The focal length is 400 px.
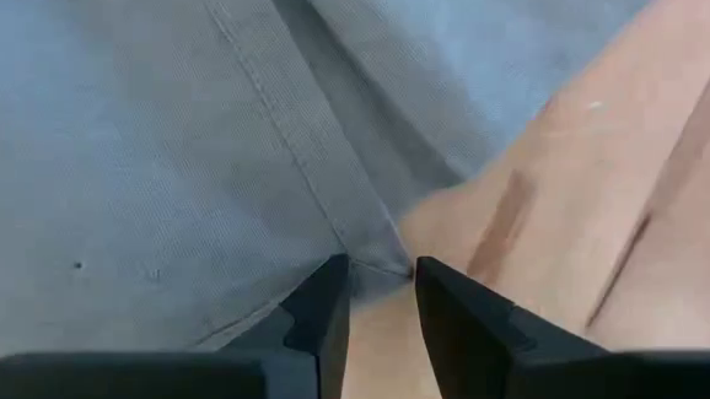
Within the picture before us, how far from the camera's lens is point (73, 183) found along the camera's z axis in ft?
0.312

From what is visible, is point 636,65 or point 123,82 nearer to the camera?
point 123,82

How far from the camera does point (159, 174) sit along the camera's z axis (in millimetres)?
98

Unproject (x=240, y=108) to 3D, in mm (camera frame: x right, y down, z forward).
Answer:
(-29, -23, 100)

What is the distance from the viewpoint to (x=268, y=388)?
0.110 feet

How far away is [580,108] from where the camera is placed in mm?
116

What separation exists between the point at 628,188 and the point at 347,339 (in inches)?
3.79

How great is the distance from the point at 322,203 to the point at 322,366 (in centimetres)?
5.0

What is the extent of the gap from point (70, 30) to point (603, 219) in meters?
0.152

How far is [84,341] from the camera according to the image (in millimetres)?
98

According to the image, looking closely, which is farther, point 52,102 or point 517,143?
point 517,143

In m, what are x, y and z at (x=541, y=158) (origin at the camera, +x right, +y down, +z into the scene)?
(0.054, -0.012, 0.115)

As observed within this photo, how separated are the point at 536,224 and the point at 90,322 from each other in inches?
4.86

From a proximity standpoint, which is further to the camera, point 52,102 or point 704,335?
point 704,335

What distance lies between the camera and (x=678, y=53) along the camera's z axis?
120 millimetres

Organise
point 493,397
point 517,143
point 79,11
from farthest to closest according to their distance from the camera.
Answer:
point 517,143 > point 79,11 > point 493,397

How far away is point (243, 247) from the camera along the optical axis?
0.102 meters

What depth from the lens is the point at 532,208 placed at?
11.6cm

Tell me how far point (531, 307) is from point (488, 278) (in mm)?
17

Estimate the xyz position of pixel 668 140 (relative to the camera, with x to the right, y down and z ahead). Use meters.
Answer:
(0.096, -0.018, 0.122)

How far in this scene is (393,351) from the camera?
0.112m

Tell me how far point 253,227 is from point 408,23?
66 mm

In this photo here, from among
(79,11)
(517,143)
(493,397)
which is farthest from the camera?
(517,143)
